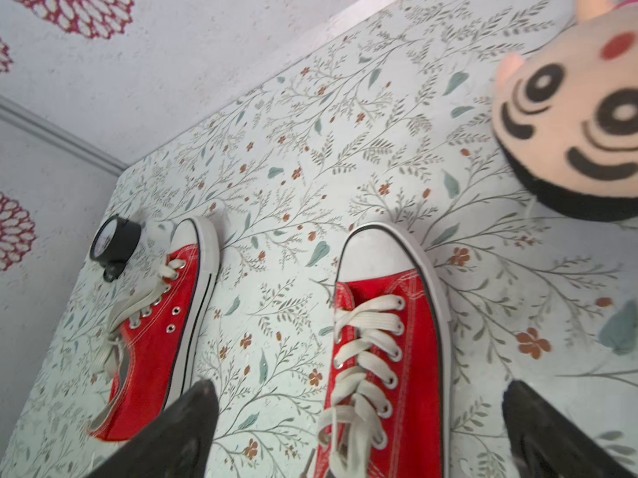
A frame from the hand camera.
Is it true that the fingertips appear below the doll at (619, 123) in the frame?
yes

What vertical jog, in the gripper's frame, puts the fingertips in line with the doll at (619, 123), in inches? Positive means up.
2.6

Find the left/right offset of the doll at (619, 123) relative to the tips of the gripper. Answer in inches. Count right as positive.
4.9

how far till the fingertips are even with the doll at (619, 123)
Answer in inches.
3.5

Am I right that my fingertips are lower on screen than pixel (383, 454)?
no

